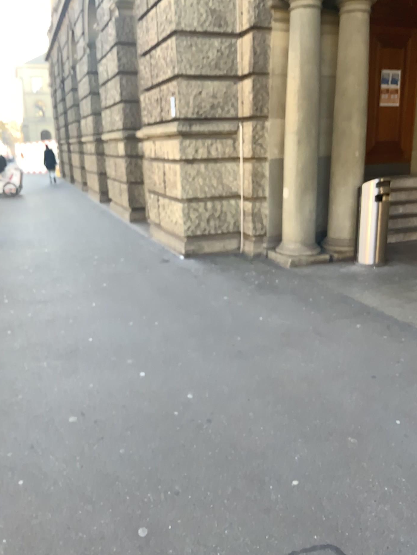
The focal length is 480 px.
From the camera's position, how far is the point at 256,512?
6.76 ft

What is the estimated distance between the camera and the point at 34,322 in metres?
4.24

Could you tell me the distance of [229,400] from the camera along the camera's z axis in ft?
9.67

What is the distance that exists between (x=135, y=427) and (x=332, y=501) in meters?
1.11

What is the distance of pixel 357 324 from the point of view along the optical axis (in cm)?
404

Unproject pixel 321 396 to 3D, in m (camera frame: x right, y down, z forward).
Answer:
(0.70, 0.73, 2.97)

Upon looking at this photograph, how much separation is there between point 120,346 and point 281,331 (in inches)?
51.6

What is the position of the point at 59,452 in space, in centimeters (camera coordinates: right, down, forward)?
(-76, 89, 246)

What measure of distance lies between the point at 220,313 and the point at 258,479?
2.20 metres

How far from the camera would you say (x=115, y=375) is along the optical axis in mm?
3271

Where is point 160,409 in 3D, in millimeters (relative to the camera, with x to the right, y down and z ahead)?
(-285, 784, 2857)

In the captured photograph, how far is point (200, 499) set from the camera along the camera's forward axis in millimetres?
2135

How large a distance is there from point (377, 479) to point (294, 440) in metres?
0.45

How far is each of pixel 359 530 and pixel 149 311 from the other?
2.82 m

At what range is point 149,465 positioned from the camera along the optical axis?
2.36m

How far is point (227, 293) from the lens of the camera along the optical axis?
4.89 m

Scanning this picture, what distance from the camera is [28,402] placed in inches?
116

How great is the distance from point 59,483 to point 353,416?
1.61 metres
